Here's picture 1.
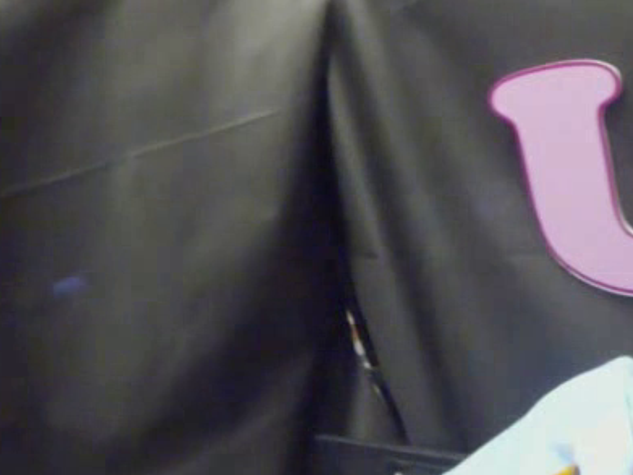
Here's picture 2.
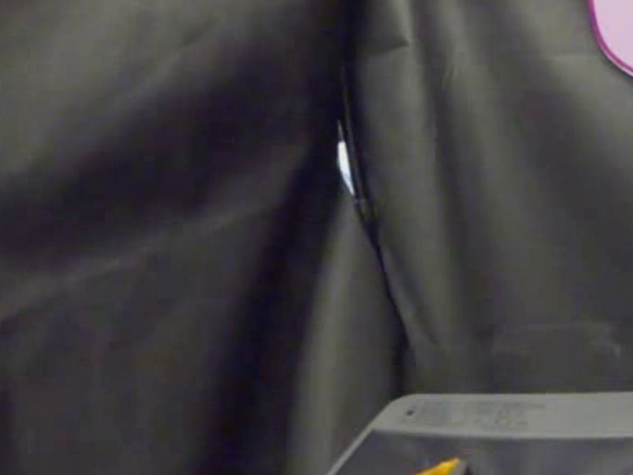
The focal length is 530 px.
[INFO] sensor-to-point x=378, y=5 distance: 560 millimeters.
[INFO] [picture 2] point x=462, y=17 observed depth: 569 millimeters.
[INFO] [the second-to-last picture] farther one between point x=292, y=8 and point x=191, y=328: Point x=292, y=8.
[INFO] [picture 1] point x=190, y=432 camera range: 554 millimeters.
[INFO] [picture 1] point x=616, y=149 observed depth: 450 millimeters.
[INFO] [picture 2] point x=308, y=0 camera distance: 497 millimeters.
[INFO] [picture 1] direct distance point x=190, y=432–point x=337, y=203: 365 millimeters.
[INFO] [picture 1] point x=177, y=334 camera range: 563 millimeters.
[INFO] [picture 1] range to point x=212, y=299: 591 millimeters.
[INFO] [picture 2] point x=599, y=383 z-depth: 567 millimeters.
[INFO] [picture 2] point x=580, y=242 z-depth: 539 millimeters.
